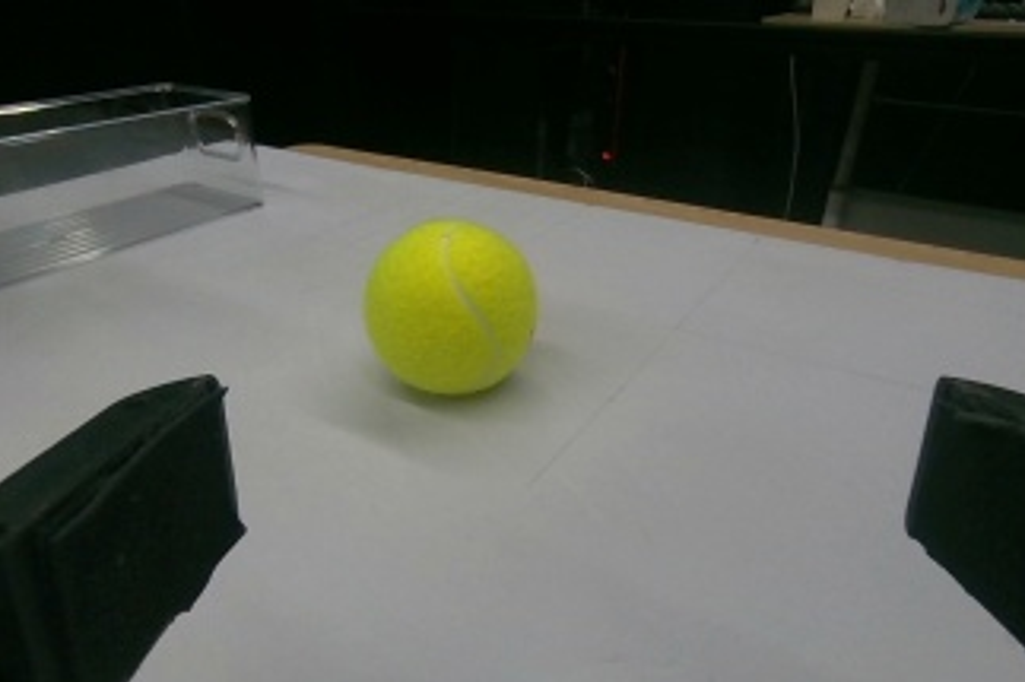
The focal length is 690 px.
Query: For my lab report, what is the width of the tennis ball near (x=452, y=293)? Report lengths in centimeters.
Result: approximately 6 centimeters
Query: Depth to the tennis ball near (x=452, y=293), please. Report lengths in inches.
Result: approximately 9 inches
